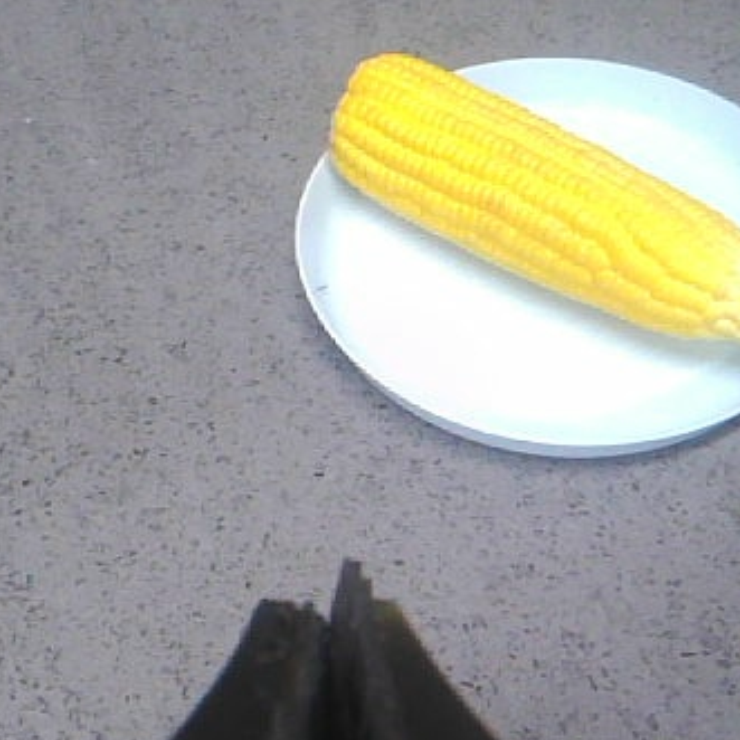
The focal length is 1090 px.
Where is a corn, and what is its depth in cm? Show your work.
Location: (461, 162)
Edge pixels: (552, 289), (618, 157)
Apparent span = sqrt((618 - 552)^2 + (289 - 157)^2) = 148 px
Real span: about 4.6 cm
Distance = focal length * real span / apparent span = 1090 * 4.6 / 148 = 33.9 cm
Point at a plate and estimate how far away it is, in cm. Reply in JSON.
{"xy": [497, 358], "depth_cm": 36.3}
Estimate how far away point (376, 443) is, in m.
0.350
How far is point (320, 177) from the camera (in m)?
0.396
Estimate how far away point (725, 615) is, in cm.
31.1
